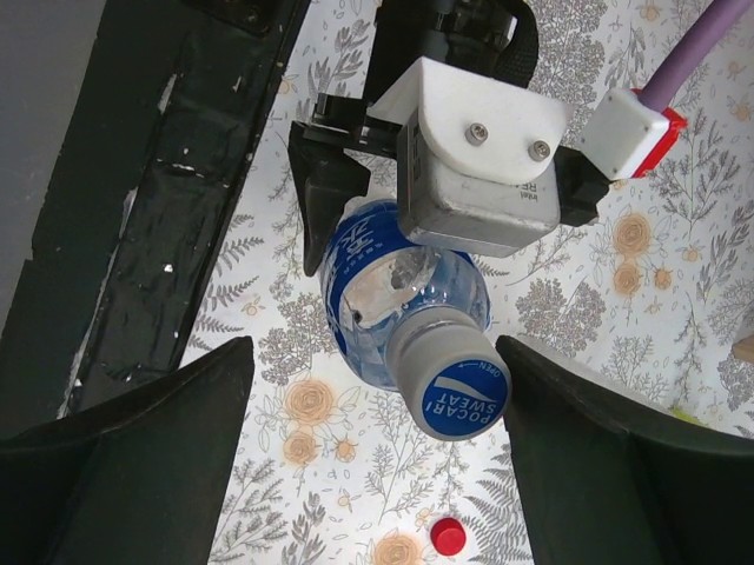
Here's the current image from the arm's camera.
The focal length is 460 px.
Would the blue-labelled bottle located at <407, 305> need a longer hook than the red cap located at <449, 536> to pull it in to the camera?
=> no
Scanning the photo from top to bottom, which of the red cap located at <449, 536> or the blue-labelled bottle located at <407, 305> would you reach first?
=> the blue-labelled bottle
